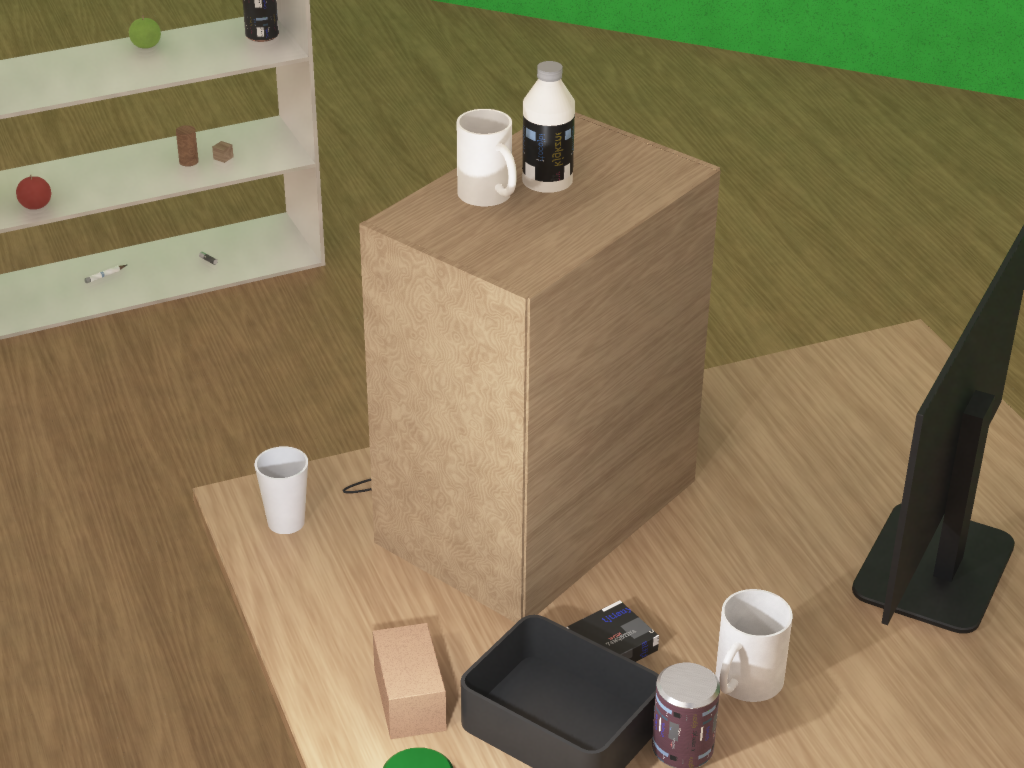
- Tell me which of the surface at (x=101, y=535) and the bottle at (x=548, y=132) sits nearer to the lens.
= bottle at (x=548, y=132)
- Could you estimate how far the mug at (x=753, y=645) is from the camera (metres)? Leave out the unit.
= 2.25
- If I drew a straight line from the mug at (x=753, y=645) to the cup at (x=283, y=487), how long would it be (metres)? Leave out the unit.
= 0.67
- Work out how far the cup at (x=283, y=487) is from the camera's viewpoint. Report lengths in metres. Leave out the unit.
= 2.50
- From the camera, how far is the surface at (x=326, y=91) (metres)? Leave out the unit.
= 5.11
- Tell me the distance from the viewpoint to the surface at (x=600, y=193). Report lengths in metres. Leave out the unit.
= 2.31
